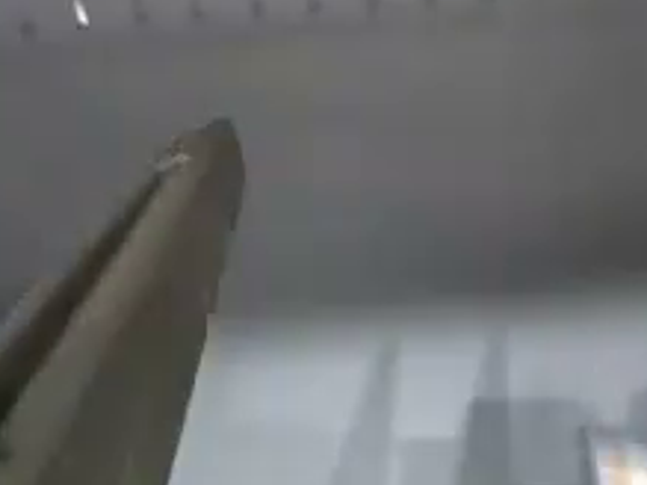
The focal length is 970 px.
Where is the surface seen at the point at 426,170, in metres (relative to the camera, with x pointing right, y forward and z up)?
(0.042, 0.387, 0.029)

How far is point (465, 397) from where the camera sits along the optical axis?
0.331 m

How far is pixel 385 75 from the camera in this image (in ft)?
1.370

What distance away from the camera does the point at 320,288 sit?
14.49 inches

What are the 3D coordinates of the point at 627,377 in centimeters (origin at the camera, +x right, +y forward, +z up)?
(10.5, 32.1, -4.7)

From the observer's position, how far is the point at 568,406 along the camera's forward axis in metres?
0.321

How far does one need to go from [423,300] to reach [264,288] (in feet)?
0.197

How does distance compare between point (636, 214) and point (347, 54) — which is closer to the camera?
point (636, 214)

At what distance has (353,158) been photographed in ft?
1.303

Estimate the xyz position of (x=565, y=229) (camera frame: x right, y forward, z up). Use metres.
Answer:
(0.092, 0.359, 0.005)

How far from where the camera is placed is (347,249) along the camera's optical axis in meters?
0.375

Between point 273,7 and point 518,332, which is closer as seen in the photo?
point 518,332

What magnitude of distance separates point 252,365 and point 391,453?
6.2 centimetres

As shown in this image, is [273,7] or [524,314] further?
[273,7]

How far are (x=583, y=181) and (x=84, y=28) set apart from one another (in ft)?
0.746

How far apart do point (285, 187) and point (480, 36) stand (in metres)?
0.109

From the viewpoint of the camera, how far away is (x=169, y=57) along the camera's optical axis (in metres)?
0.445

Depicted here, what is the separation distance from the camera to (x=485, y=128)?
39.2 centimetres

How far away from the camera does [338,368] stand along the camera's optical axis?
349 mm

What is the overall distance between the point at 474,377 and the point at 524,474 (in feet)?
0.128

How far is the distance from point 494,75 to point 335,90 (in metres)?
0.068
